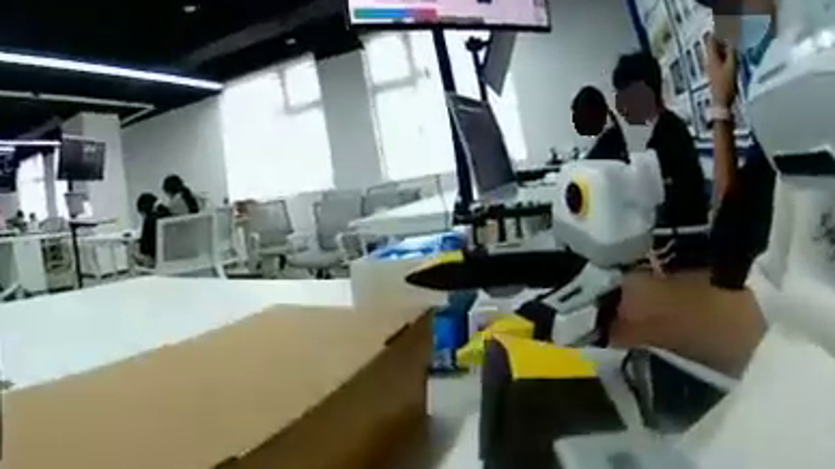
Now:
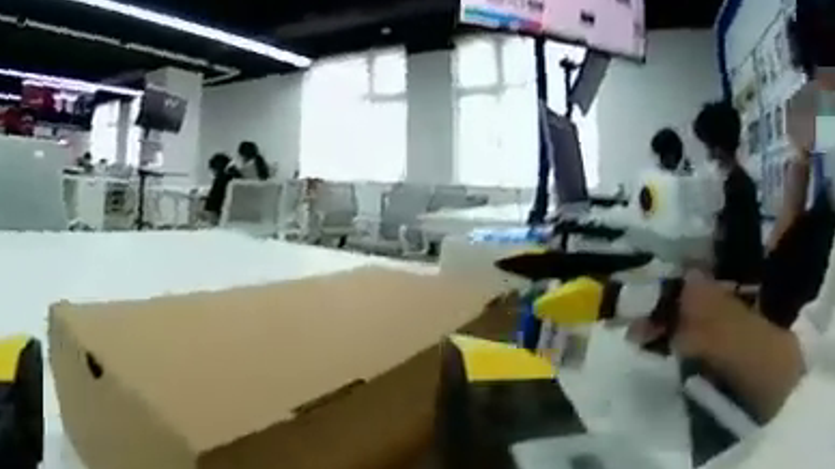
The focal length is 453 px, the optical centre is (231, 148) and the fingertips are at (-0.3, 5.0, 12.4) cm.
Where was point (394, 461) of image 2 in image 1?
out of view
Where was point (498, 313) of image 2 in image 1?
[414, 337]
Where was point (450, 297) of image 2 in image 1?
[359, 329]
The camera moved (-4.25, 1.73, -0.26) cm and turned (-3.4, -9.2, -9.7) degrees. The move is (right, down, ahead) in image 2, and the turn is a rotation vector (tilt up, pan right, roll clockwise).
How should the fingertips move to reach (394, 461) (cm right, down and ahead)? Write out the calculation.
Same point in image 1: out of view, so can't triangulate
Estimated depth ≈ 18.8 cm
Right of the camera ≈ 8.7 cm
Down from the camera ≈ 16.8 cm
Offset = (right, down, depth) - fingertips = (8.7, 16.8, 18.8) - (-0.3, 5.0, 12.4) = (9.0, 11.8, 6.4) cm
Would closing now pinch that exact spot? no
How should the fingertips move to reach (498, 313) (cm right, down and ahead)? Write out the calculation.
Same point in image 1: (414, 337)
Lens distortion: too large to triangulate
Estimated depth ≈ 25.9 cm
Right of the camera ≈ 18.4 cm
Down from the camera ≈ 11.4 cm
Offset = (right, down, depth) - fingertips = (18.4, 11.4, 25.9) - (-0.3, 5.0, 12.4) = (18.7, 6.4, 13.5) cm
Would closing now pinch that exact spot? no
